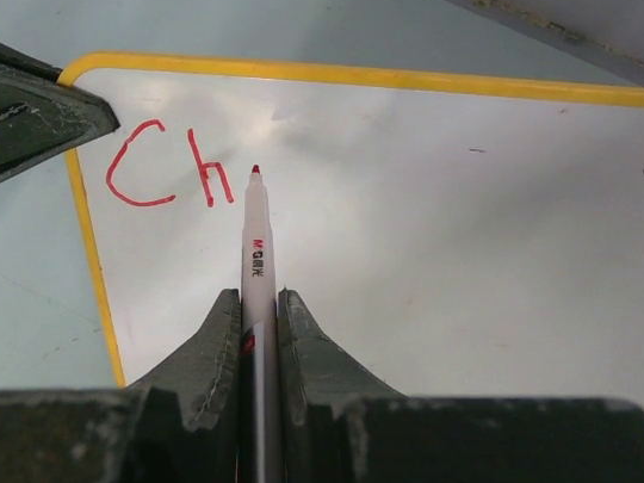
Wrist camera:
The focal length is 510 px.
1. Is the spot at pixel column 45, row 54 nearer the camera than the spot at pixel column 328, row 107 is?
a: Yes
b: No
b: No
2. Is the spot at pixel column 390, row 137 nearer the camera than the spot at pixel column 178, row 329 is?
a: Yes
b: No
a: Yes
3. Is the spot at pixel column 18, row 382 nearer the camera than the spot at pixel column 558, row 361 is?
a: No
b: Yes
a: No
4. What distance separates the spot at pixel column 271, row 410 from the camera?
a: 67.4 cm
b: 35.7 cm
c: 18.9 cm
d: 10.0 cm
d: 10.0 cm
5. Quick check: how far is the spot at pixel column 18, row 382 from the spot at pixel column 390, row 137?
a: 18.2 cm
b: 34.8 cm
c: 9.5 cm
d: 66.7 cm
b: 34.8 cm
6. If you measured straight from the spot at pixel column 328, row 107 to the spot at pixel column 271, row 410 with a ruler, what would you get?
a: 7.6 cm
b: 4.0 cm
c: 26.4 cm
d: 14.1 cm
d: 14.1 cm
